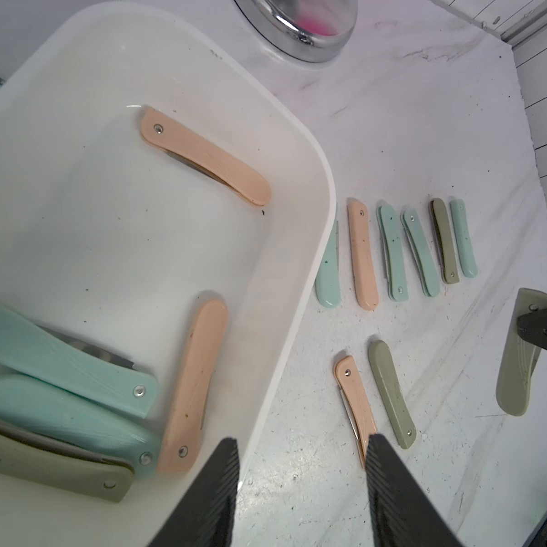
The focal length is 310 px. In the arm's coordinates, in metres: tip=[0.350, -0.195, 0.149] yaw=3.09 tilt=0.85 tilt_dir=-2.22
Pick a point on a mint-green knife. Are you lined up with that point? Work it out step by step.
Mint-green knife: pixel (7, 338)
Going straight down, the gripper lands at: (190, 395)
Offset right in the image ≈ -0.091 m
Offset up in the image ≈ 0.031 m
Image right, in the arm's axes = (cos(yaw), sin(yaw)) = (cos(3.09), sin(3.09)) = (-0.999, 0.052)
Image up, in the arm's axes = (-sin(yaw), cos(yaw)) = (-0.052, -0.999)
Move = offset right · image right + offset up · image up = -0.091 · (-0.999, 0.052) + 0.031 · (-0.052, -0.999) = (0.089, -0.036) m
Target = tip + move = (0.350, -0.195) + (0.089, -0.036) = (0.439, -0.231) m
Distance to move = √(0.089² + (-0.036)²) = 0.096 m
Lined up (within 0.02 m)? 0.096 ≥ 0.02, so no
